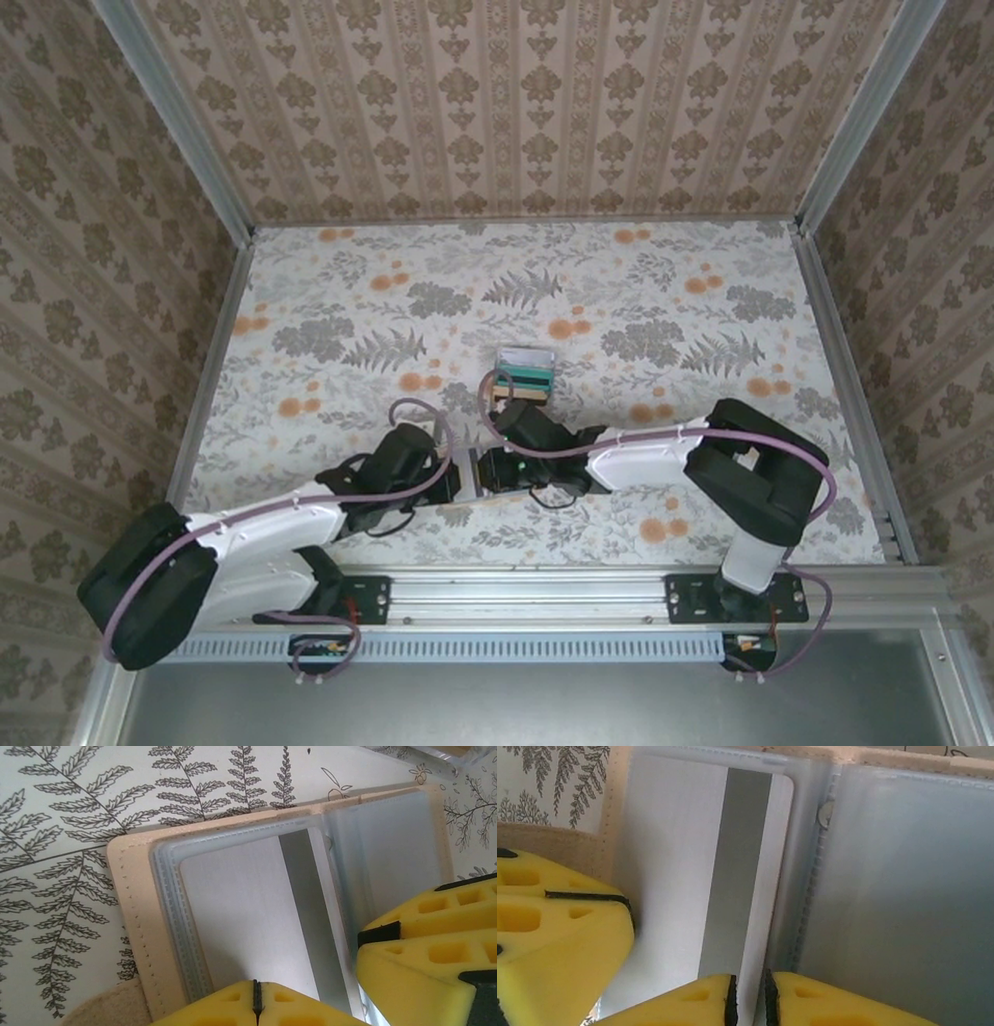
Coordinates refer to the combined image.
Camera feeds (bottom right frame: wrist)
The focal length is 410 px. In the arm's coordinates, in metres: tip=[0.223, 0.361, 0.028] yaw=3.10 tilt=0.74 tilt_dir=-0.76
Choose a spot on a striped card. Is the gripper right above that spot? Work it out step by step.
Striped card: pixel (675, 877)
Spot straight below the gripper: (760, 986)
Error right in the picture ≈ -0.027 m
Error up in the picture ≈ 0.025 m
Picture right, in the arm's axes = (cos(yaw), sin(yaw)) = (cos(3.10), sin(3.10)) = (-0.999, 0.042)
Picture up, in the arm's axes = (-sin(yaw), cos(yaw)) = (-0.042, -0.999)
Move = error right * picture right + error up * picture up = -0.027 * (-0.999, 0.042) + 0.025 * (-0.042, -0.999) = (0.026, -0.026) m
New position = tip + move = (0.223, 0.361) + (0.026, -0.026) = (0.249, 0.335) m
Length of the move = sqrt(0.026^2 + (-0.026)^2) = 0.037 m
Lined up (within 0.02 m)? 0.037 >= 0.02, so no
